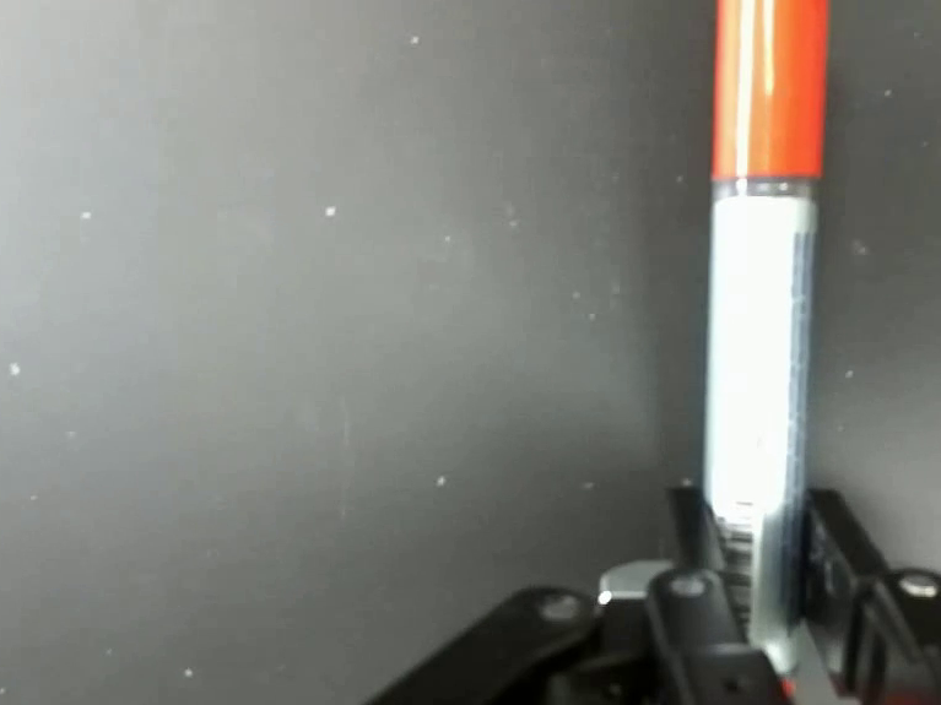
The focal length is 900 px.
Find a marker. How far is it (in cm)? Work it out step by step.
Pixel: (745, 345)
Endpoints: (710, 333), (808, 336)
Size in the image = √((808 − 710)² + (336 − 333)²) = 98 px
Real size ≈ 1.7 cm
Distance from the camera = focal length × real size / size in the image = 900 × 1.7 / 98 = 15.6 cm
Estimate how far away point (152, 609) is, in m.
0.18
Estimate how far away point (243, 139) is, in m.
0.17
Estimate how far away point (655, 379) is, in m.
0.18
